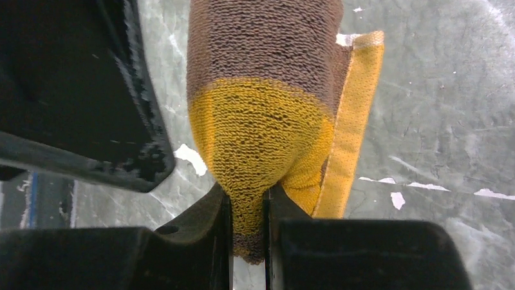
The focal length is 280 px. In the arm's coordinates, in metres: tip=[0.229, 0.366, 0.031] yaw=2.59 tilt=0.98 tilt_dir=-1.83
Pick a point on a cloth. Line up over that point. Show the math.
Cloth: at (282, 75)
Going straight down, the gripper lands at: (271, 177)
Error right in the picture: about 0.030 m
Error up in the picture: about 0.042 m
Picture right, in the arm's axes = (cos(yaw), sin(yaw)) = (cos(2.59), sin(2.59)) = (-0.852, 0.524)
Picture up, in the arm's axes = (-sin(yaw), cos(yaw)) = (-0.524, -0.852)
Move = error right * picture right + error up * picture up = 0.030 * (-0.852, 0.524) + 0.042 * (-0.524, -0.852) = (-0.048, -0.020) m
Target = tip + move = (0.229, 0.366) + (-0.048, -0.020) = (0.181, 0.346) m
Length of the move = sqrt((-0.048)^2 + (-0.020)^2) = 0.052 m
Lined up before moving (within 0.02 m)? 0.052 >= 0.02, so no
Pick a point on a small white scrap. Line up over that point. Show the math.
Small white scrap: at (184, 153)
Going straight down, the gripper lands at: (271, 177)
Error right in the picture: about -0.067 m
Error up in the picture: about 0.015 m
Picture right, in the arm's axes = (cos(yaw), sin(yaw)) = (cos(2.59), sin(2.59)) = (-0.852, 0.524)
Picture up, in the arm's axes = (-sin(yaw), cos(yaw)) = (-0.524, -0.852)
Move = error right * picture right + error up * picture up = -0.067 * (-0.852, 0.524) + 0.015 * (-0.524, -0.852) = (0.049, -0.048) m
Target = tip + move = (0.229, 0.366) + (0.049, -0.048) = (0.278, 0.318) m
Length of the move = sqrt(0.049^2 + (-0.048)^2) = 0.069 m
Lined up before moving (within 0.02 m)? 0.069 >= 0.02, so no
